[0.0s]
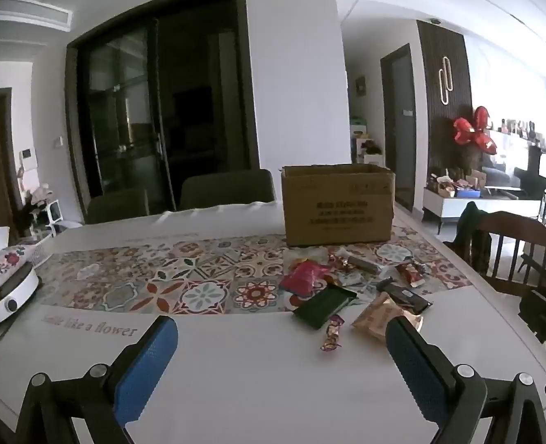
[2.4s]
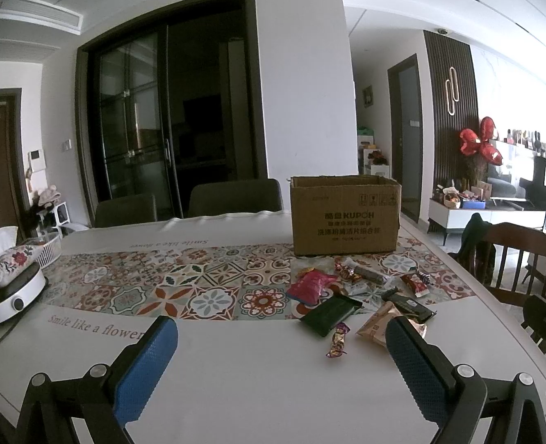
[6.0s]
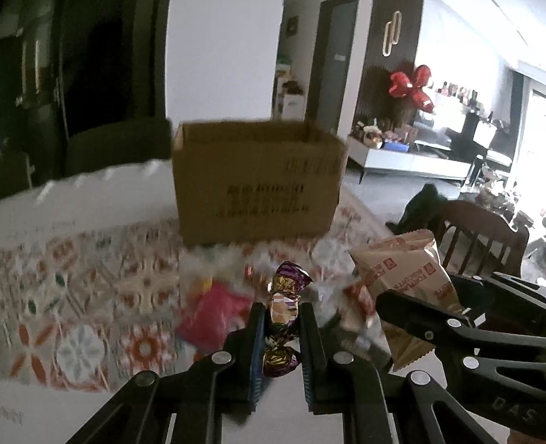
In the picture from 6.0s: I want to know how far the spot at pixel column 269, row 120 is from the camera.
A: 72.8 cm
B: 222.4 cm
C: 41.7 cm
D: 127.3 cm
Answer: C
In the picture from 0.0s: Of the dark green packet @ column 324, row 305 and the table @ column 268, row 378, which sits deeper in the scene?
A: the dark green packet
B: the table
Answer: A
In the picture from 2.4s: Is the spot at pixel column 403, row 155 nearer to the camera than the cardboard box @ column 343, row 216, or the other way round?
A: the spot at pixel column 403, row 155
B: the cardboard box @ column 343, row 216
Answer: B
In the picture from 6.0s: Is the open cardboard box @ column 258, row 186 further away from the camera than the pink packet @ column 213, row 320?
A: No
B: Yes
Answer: B
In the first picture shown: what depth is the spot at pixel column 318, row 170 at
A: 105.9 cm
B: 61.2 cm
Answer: B
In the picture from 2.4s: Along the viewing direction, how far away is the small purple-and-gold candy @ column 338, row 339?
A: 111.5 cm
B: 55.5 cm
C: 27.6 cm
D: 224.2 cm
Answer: C
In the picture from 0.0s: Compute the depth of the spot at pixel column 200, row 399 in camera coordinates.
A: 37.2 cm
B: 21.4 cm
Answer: B
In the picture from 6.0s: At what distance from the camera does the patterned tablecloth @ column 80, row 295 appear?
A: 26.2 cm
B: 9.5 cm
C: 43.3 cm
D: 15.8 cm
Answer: A
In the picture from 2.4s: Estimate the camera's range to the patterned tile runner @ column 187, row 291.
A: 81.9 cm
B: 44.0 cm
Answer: B
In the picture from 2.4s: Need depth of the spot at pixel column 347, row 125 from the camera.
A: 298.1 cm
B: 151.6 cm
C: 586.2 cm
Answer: B
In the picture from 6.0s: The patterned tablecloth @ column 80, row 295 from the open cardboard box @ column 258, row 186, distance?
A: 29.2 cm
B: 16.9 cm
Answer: A
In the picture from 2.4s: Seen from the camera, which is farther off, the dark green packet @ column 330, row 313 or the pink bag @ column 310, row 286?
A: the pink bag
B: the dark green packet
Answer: A
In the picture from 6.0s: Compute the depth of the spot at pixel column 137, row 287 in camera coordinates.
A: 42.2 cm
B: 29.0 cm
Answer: B
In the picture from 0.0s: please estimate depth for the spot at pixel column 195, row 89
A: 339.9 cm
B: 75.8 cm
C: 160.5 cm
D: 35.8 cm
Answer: C
